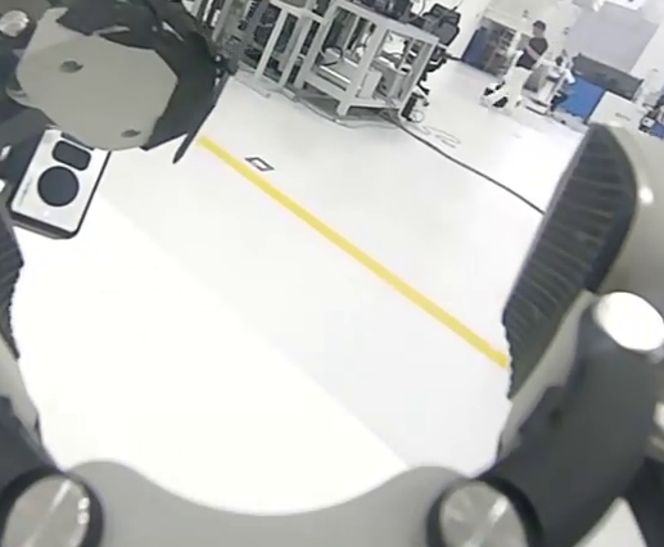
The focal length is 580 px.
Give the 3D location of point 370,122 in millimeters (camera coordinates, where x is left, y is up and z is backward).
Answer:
(-280, 1165, -4252)

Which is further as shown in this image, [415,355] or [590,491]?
[415,355]

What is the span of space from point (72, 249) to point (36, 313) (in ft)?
0.30

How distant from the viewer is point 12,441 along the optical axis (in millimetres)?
70

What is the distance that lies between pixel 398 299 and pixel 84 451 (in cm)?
195.3

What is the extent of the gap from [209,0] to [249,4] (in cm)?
29.3

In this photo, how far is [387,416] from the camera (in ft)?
5.66

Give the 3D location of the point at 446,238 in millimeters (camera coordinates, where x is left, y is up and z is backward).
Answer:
(-559, 214, -3003)

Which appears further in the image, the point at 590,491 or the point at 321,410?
the point at 321,410

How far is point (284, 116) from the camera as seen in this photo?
3.46 metres

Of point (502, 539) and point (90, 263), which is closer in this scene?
point (502, 539)

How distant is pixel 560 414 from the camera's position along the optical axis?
7.2 cm

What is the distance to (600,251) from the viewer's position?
8.5cm

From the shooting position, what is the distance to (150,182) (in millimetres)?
2136

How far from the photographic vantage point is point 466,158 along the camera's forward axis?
4500mm

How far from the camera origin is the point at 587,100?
19.780ft

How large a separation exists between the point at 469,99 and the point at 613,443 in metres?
6.25

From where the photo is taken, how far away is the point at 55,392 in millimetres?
387

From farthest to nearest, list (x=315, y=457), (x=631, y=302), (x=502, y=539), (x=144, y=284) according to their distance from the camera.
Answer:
(x=144, y=284) > (x=315, y=457) > (x=631, y=302) > (x=502, y=539)

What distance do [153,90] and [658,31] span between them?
22.252ft

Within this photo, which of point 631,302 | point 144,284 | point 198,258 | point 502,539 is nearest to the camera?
point 502,539

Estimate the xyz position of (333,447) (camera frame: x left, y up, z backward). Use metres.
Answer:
(0.003, -0.120, -0.475)

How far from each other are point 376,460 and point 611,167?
1.377ft
